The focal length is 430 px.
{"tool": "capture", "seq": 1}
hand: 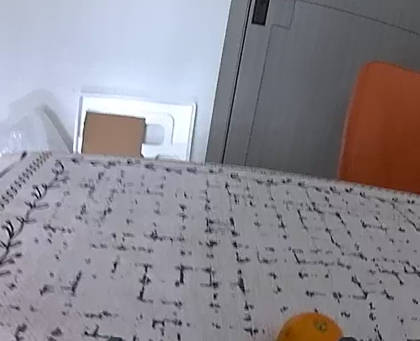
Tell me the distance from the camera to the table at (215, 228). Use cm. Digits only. 35.0
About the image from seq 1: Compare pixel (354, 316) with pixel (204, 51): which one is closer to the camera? pixel (354, 316)
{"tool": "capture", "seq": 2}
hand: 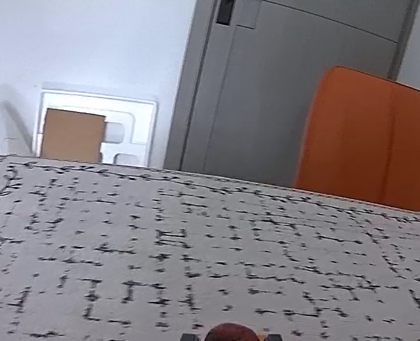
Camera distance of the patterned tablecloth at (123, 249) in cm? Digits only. 31.4
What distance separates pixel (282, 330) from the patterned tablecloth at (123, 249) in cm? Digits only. 13.2
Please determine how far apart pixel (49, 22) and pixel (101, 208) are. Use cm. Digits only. 135.7
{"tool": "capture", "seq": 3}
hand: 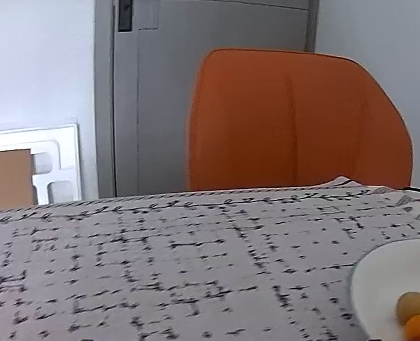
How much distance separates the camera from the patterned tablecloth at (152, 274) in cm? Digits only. 33.1
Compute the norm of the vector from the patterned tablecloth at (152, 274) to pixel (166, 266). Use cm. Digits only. 1.6
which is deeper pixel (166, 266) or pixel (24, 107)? pixel (24, 107)
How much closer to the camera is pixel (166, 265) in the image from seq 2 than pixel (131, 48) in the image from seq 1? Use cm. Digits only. 126.9
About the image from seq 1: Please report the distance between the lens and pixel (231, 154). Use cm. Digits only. 171.9
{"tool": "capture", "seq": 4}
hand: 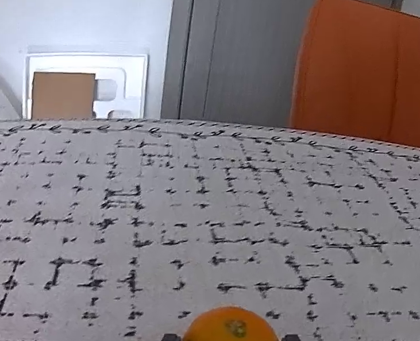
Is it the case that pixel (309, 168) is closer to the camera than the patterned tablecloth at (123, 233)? No
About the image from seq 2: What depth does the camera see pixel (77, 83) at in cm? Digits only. 157.5
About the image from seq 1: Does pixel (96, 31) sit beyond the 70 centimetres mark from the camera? Yes
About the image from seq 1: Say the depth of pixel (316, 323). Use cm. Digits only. 20.5
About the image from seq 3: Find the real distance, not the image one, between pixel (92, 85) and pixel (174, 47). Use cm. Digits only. 33.5
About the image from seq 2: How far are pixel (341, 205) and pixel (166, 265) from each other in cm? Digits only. 26.8
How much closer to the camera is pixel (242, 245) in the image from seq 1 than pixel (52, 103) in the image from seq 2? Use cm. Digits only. 123.3
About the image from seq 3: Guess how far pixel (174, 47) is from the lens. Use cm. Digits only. 156.7
